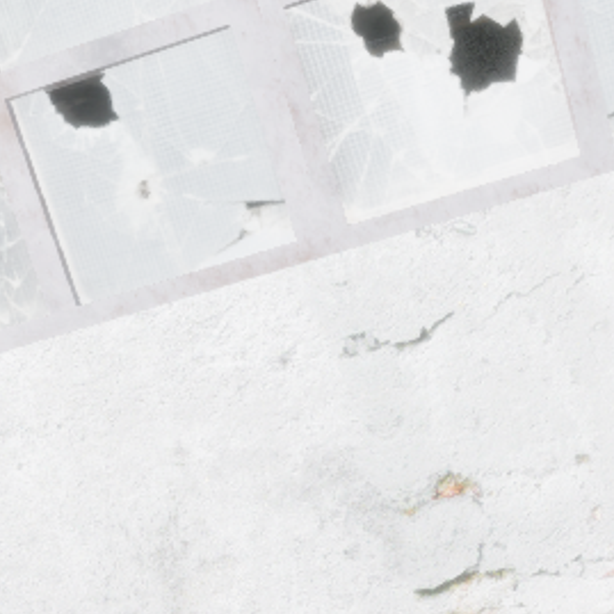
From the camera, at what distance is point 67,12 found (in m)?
11.6

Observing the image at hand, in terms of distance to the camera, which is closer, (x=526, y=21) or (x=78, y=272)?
(x=78, y=272)

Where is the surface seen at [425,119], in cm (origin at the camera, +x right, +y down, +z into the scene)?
(344, -540, 2094)

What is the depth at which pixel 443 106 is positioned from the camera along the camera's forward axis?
20851 millimetres

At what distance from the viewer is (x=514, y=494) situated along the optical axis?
3.65 m

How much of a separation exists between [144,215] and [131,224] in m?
0.24

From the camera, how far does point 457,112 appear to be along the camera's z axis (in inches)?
821

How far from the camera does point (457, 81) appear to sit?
20.7 meters

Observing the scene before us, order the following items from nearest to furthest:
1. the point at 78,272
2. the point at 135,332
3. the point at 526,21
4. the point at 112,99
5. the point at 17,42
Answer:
the point at 135,332 < the point at 78,272 < the point at 17,42 < the point at 112,99 < the point at 526,21

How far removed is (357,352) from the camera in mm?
3603

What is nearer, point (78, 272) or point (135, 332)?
point (135, 332)

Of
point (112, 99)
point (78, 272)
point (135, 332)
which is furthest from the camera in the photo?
point (112, 99)

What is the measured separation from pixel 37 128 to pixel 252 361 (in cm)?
1776

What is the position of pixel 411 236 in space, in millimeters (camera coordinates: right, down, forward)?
(507, -342, 3496)

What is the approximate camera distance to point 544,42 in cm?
2037

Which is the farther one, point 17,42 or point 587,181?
point 17,42

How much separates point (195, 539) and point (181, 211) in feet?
22.6

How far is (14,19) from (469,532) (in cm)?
1078

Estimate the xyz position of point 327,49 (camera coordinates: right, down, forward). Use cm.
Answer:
(58, -712, 2010)

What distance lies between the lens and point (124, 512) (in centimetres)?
383

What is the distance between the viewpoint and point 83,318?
372 centimetres

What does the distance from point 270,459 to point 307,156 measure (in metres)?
1.53

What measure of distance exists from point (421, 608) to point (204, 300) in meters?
1.95
